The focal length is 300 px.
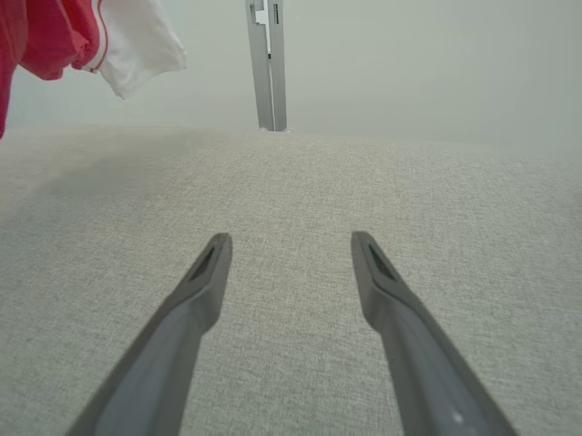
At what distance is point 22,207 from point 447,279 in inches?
15.04

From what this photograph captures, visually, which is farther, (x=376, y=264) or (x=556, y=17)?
(x=556, y=17)

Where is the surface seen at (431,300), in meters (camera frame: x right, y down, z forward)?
(0.087, 0.051, 0.188)

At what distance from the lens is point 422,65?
61.9 cm

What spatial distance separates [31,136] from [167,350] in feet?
1.85

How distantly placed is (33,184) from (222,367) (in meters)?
0.32

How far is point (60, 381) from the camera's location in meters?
0.16

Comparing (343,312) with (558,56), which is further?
(558,56)

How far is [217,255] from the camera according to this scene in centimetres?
9.4

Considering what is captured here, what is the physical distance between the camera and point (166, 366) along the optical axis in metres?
0.06

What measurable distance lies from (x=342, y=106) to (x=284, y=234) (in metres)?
0.56

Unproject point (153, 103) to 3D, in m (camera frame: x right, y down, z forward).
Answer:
(-0.376, -0.314, 0.797)

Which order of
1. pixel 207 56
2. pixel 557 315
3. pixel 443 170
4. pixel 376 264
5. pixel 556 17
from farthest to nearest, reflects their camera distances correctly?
pixel 207 56
pixel 556 17
pixel 443 170
pixel 557 315
pixel 376 264

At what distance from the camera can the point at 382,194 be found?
0.27 meters

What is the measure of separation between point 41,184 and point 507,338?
433mm

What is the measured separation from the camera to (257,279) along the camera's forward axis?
0.659 feet

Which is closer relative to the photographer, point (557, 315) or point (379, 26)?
point (557, 315)

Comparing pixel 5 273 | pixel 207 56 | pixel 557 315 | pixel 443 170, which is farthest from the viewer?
pixel 207 56

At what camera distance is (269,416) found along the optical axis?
0.14 m

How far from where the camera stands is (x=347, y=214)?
0.25m

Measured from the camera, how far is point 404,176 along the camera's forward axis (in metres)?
0.30

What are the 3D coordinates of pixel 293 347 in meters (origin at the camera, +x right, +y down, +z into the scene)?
(0.001, 0.072, 0.167)

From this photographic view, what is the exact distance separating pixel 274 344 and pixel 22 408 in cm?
14.0
